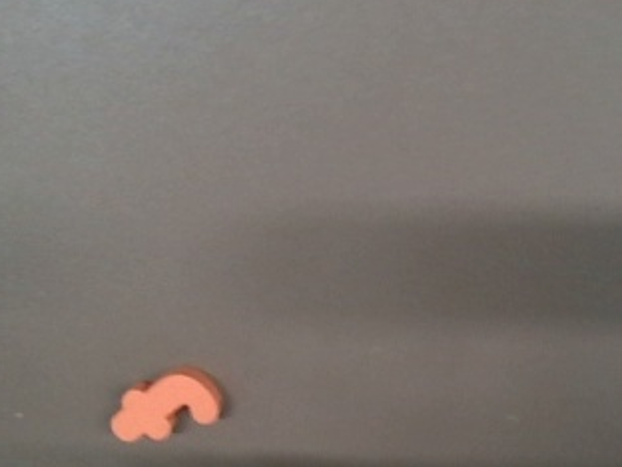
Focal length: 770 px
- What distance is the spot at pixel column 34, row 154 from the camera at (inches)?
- The depth is 8.5 in.
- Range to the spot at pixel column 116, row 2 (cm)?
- The depth is 20.8 cm.
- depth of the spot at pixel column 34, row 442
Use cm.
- About 22.9 cm from the camera.
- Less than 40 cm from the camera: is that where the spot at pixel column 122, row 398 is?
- Yes.
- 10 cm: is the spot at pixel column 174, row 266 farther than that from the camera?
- Yes.
